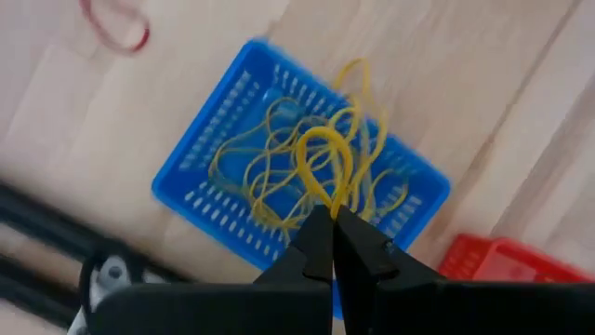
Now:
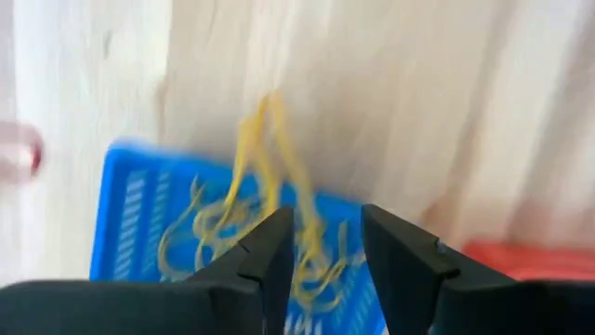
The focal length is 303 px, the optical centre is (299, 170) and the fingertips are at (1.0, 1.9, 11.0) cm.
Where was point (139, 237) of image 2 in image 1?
[211, 136]
